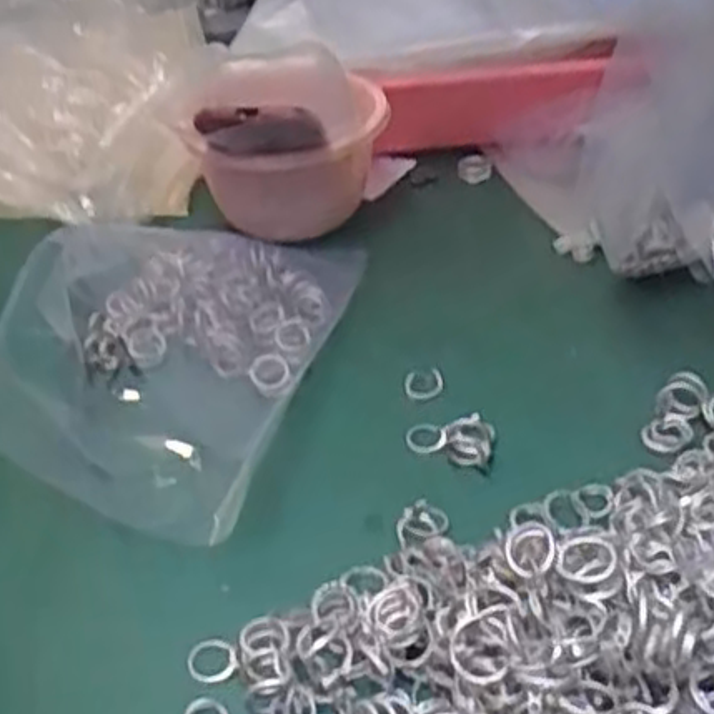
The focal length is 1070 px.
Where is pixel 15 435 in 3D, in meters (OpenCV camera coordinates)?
(-0.175, 0.040, 0.545)

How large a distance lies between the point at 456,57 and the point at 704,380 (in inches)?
11.96

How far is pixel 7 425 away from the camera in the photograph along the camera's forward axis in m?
0.54

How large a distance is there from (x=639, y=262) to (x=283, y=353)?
0.758 feet

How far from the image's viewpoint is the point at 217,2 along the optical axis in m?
1.06

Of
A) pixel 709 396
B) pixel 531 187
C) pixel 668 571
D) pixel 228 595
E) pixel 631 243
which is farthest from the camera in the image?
pixel 531 187

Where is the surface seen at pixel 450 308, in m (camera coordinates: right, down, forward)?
(0.060, -0.031, 0.697)

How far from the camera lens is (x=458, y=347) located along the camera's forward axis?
663 millimetres

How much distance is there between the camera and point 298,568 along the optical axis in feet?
1.69

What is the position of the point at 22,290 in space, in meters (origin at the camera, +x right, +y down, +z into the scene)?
(-0.167, -0.033, 0.526)

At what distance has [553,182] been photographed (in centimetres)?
75.3

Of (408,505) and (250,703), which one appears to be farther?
(408,505)

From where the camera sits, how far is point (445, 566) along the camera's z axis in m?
0.50

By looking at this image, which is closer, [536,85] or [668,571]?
[668,571]

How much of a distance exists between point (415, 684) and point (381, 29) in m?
0.53

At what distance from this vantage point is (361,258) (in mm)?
736

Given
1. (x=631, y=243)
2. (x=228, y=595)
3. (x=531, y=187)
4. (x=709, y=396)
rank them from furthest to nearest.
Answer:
(x=531, y=187)
(x=631, y=243)
(x=709, y=396)
(x=228, y=595)

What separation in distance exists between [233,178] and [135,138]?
11.7cm

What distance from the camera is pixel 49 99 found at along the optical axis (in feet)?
2.44

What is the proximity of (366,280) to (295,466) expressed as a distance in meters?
0.18

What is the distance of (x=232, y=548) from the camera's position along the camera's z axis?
52.4 cm

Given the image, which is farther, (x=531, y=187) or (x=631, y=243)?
(x=531, y=187)

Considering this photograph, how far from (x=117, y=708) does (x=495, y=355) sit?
11.96 inches
